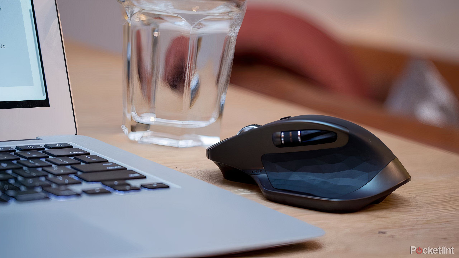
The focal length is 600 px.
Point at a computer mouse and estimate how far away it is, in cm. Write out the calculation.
Pixel: (311, 163)
Edges: (206, 150), (410, 177)
Span in the image = √((410 − 206)² + (177 − 150)²) = 206 px
Actual span ≈ 11.6 cm
Distance = focal length × actual span ÷ span in the image = 600 × 11.6 ÷ 206 = 33.8 cm
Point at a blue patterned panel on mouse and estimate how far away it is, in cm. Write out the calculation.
Pixel: (325, 169)
Edges: (267, 174), (394, 157)
Span in the image = √((394 − 267)² + (174 − 157)²) = 128 px
Actual span ≈ 7.2 cm
Distance = focal length × actual span ÷ span in the image = 600 × 7.2 ÷ 128 = 33.8 cm
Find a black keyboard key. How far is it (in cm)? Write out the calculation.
Pixel: (111, 175)
Edges: (78, 177), (144, 175)
Span in the image = √((144 − 78)² + (177 − 175)²) = 66 px
Actual span ≈ 3.2 cm
Distance = focal length × actual span ÷ span in the image = 600 × 3.2 ÷ 66 = 29.1 cm
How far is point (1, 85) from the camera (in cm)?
37.8
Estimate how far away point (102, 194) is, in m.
0.28
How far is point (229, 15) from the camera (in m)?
0.51
